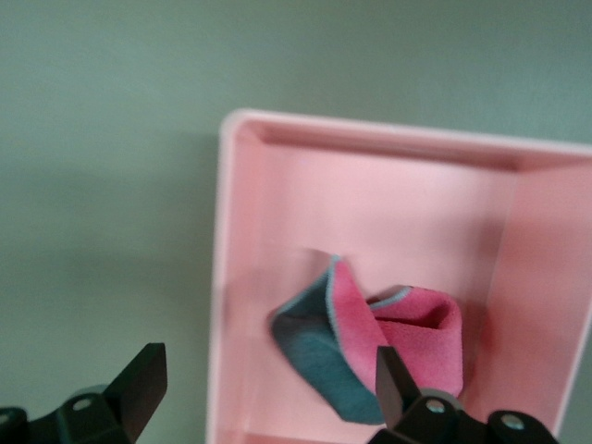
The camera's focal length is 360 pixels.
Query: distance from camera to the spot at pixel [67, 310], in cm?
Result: It's about 34.4 cm away.
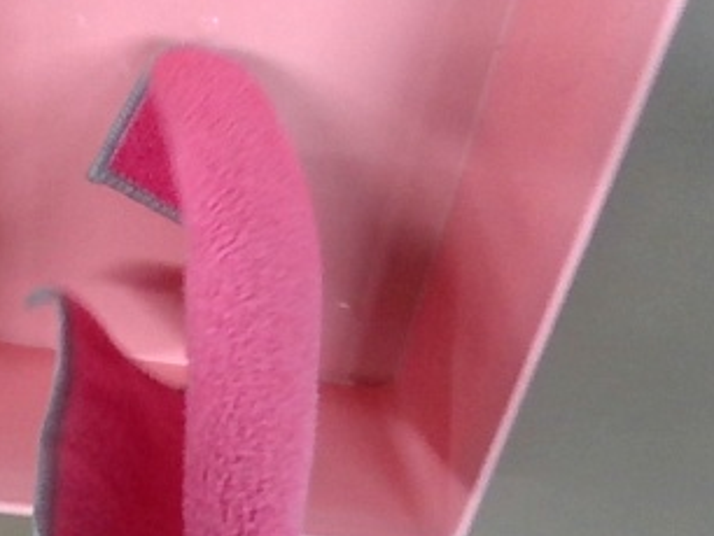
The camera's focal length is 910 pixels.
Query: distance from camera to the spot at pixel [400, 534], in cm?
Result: It's about 35.0 cm away.
